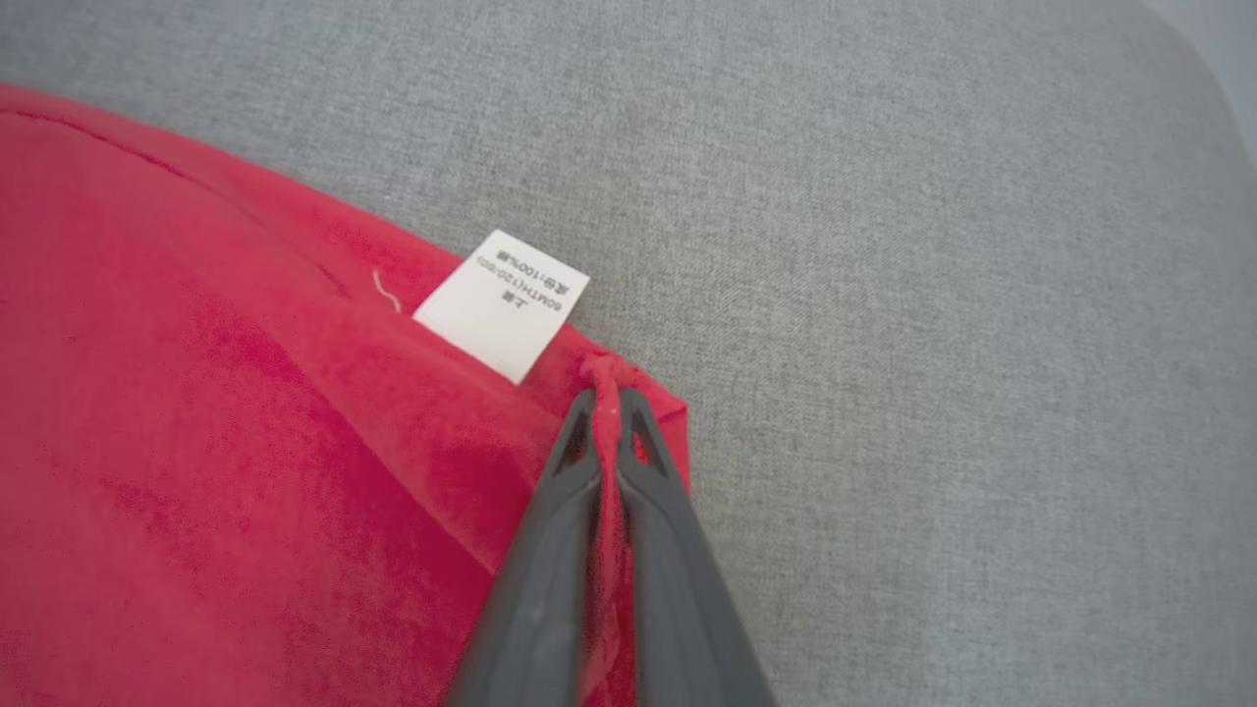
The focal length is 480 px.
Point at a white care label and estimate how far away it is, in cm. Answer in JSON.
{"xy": [499, 305], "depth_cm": 10.9}
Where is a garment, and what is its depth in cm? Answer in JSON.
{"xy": [272, 460], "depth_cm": 9.5}
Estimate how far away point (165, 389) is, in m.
0.094
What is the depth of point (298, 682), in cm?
8.8
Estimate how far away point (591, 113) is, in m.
0.133
